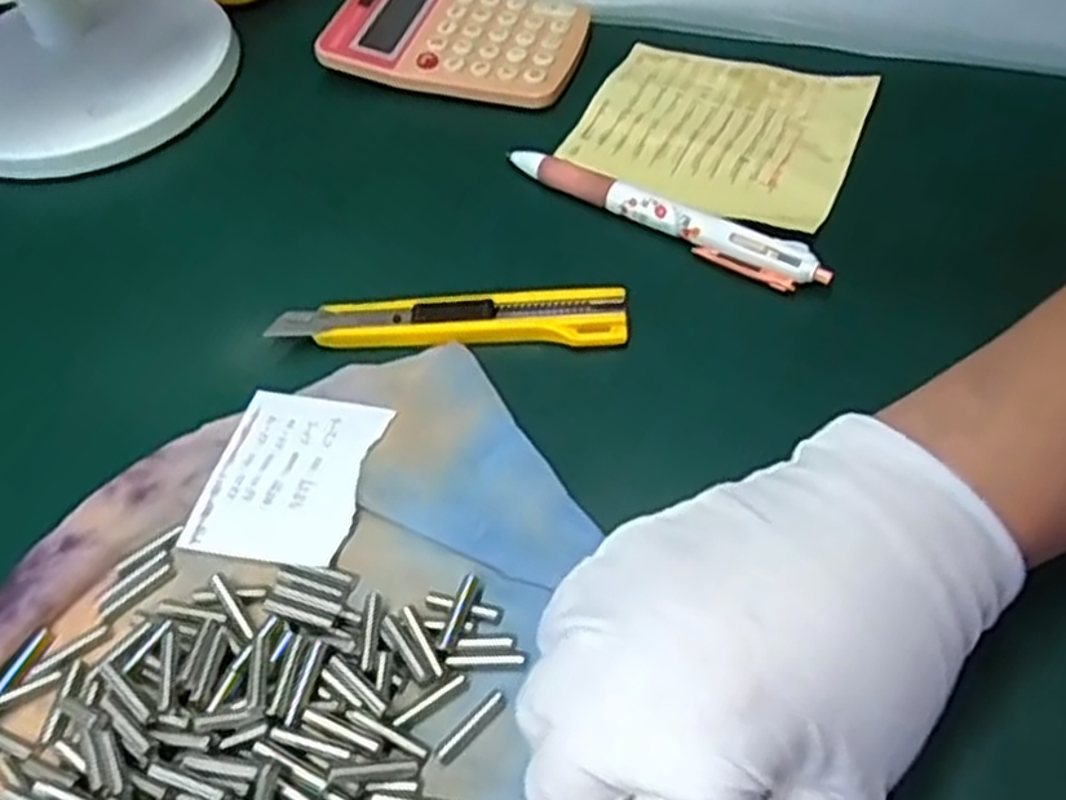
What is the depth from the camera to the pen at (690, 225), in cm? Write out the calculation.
Edge pixels: (513, 166), (832, 277)
Physical span parallel to the image plane ≈ 13.3 cm
Apparent span = √((832 - 513)² + (277 - 166)²) = 338 px
Focal length ≈ 970 px
Depth = focal length × physical span / apparent span = 970 × 13.3 / 338 = 38.2 cm
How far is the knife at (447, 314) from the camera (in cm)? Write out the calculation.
Edge pixels: (270, 323), (630, 323)
Physical span parallel to the image plane ≈ 13.1 cm
Apparent span = 630 - 270 = 360 px
Depth = focal length × physical span / apparent span = 970 × 13.1 / 360 = 35.3 cm
